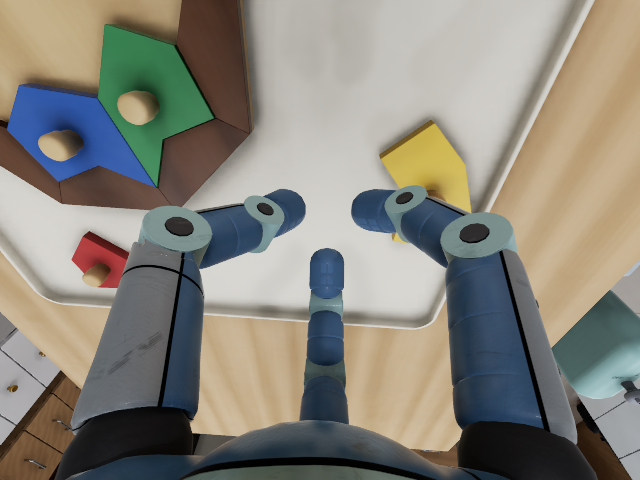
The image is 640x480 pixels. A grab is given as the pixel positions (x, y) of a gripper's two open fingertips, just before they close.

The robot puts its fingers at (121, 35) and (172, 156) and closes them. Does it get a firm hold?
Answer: Yes

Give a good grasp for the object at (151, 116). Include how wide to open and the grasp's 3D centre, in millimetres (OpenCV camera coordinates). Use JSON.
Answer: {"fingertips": [[117, 65], [169, 136]], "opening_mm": 38, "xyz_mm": [-94, -73, 150]}

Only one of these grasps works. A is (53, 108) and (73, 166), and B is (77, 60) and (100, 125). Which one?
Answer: A

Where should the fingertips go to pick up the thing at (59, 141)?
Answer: [[39, 109], [95, 167]]

